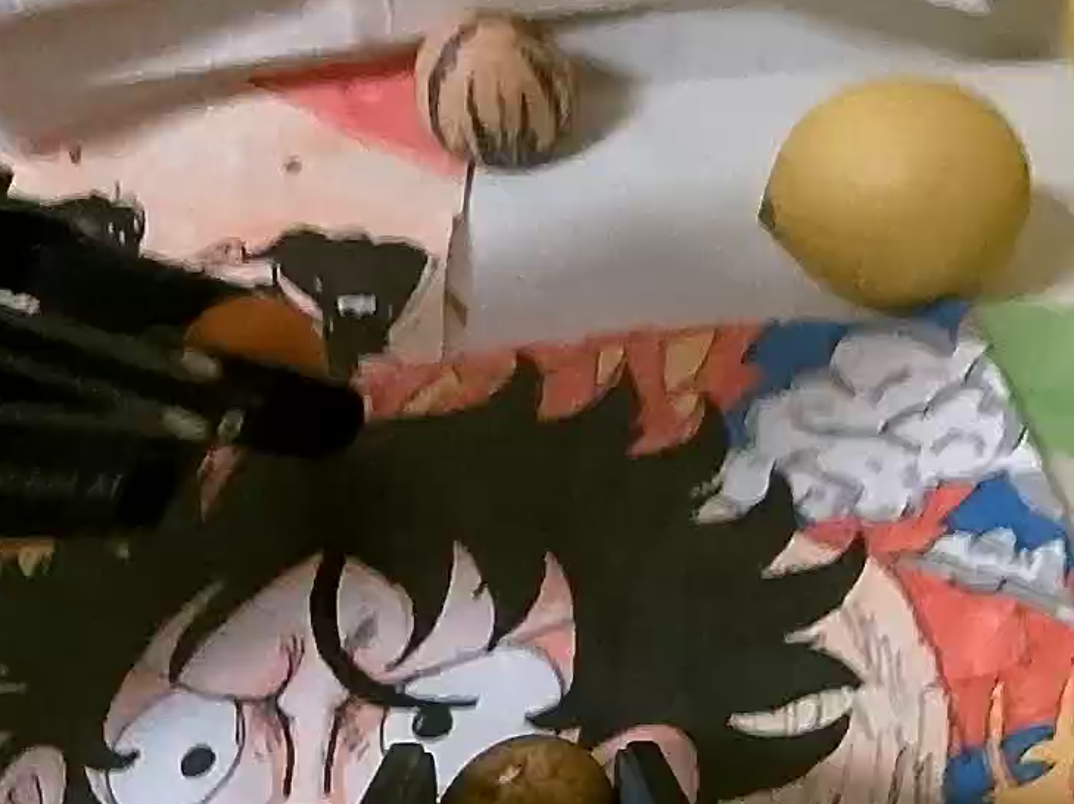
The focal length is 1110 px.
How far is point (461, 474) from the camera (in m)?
0.236
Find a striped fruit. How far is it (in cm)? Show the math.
Location: (491, 80)
Edge pixels: (417, 92), (573, 92)
Span in the image = 573 - 417 = 156 px
True span: about 4.8 cm
Distance = focal length * true span / span in the image = 1110 * 4.8 / 156 = 34.2 cm
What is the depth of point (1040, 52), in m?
0.334
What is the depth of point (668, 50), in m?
0.350
